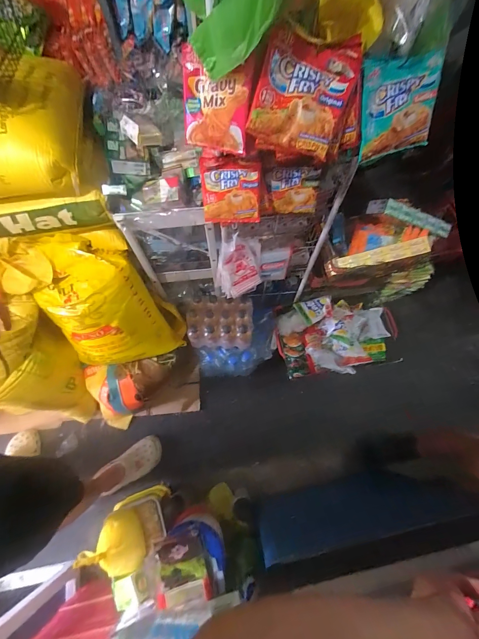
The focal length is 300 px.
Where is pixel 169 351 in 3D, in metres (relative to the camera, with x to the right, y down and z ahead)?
(-0.270, 0.125, 1.161)

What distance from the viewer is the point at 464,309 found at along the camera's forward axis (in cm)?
138.8

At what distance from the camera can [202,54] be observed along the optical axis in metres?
0.412

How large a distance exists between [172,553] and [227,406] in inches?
28.94

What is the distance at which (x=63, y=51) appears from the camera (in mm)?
817

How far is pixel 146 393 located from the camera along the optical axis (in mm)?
1147

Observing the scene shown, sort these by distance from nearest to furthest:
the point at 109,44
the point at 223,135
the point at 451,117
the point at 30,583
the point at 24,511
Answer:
the point at 223,135 < the point at 24,511 < the point at 109,44 < the point at 451,117 < the point at 30,583

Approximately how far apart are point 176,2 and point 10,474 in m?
1.226

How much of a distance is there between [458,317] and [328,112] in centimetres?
134.8

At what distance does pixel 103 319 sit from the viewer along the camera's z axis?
0.890 metres

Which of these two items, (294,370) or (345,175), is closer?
(345,175)

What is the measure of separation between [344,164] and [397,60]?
0.220 m

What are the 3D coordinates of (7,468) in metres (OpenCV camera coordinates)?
(-0.531, 0.340, 0.684)

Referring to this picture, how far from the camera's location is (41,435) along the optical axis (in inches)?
50.99

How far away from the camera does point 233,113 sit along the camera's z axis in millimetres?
464

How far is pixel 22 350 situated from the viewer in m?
0.913

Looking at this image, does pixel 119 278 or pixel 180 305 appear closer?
pixel 119 278

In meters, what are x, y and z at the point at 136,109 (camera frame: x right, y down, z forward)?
(-0.275, -0.564, 0.801)

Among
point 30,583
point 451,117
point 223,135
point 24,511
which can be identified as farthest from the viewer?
point 30,583

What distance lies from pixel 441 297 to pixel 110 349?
152.0cm

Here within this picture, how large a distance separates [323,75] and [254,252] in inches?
19.07

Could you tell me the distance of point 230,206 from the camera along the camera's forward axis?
627 millimetres
